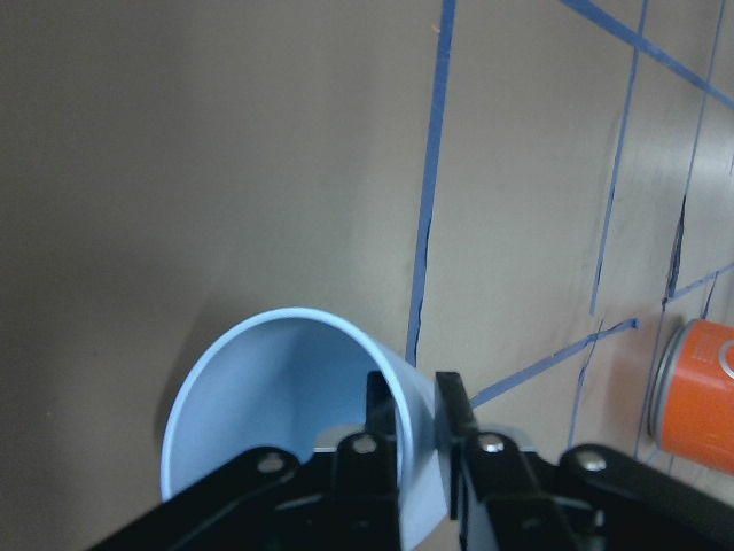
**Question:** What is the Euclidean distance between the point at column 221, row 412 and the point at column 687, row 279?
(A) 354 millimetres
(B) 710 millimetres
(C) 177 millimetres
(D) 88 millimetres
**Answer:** B

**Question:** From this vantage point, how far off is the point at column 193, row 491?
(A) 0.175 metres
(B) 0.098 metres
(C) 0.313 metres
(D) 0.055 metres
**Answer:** B

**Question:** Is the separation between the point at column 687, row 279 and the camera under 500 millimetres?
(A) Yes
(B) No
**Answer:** B

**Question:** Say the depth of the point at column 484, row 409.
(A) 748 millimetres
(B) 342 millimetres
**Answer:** B

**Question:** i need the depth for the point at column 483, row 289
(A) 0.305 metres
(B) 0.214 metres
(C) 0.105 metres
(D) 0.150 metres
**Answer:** A

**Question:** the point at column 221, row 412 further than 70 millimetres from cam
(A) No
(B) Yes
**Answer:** B

